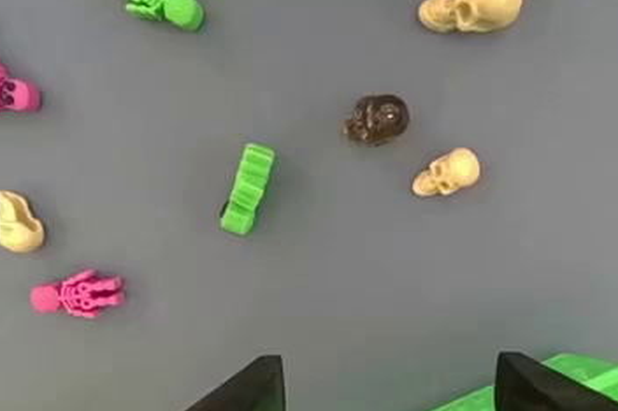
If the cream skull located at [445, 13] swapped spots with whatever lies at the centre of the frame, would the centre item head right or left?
right

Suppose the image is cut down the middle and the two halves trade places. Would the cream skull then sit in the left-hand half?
yes

